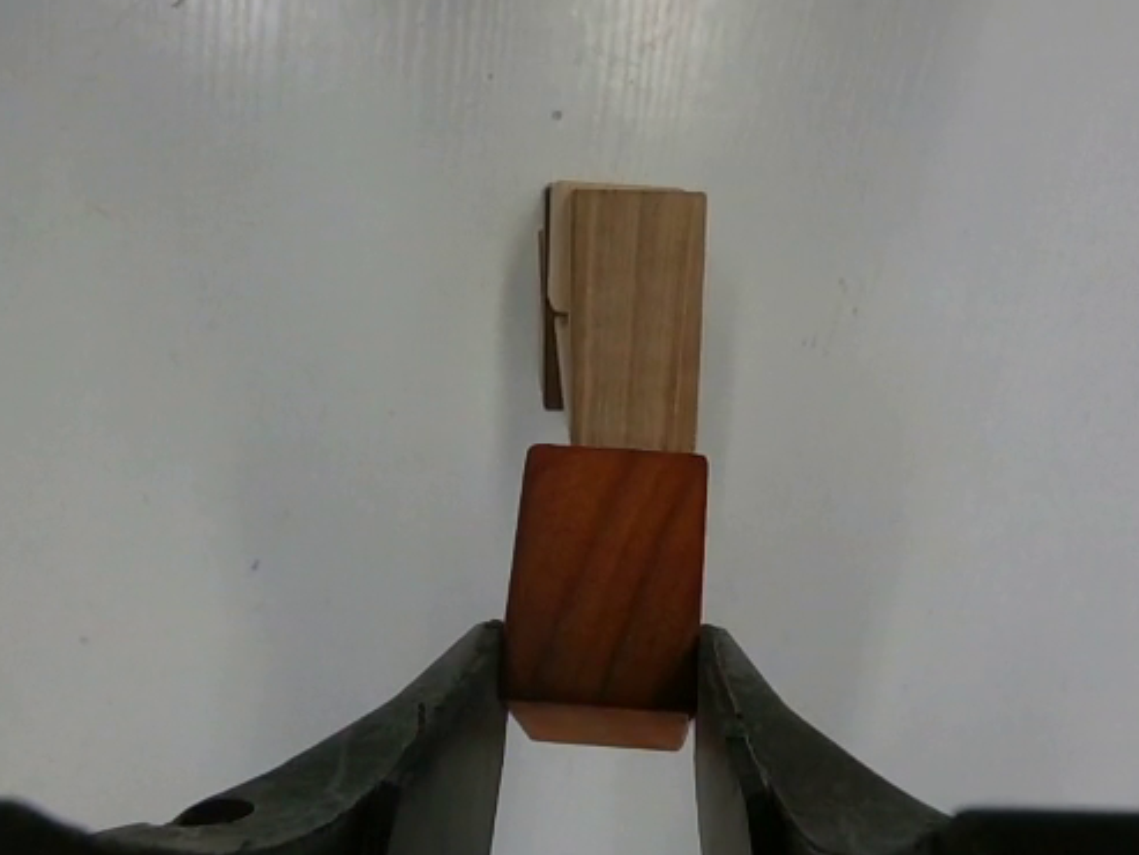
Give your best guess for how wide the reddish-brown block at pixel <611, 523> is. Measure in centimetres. 3.0 cm.
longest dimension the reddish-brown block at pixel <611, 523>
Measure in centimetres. 4.8 cm.
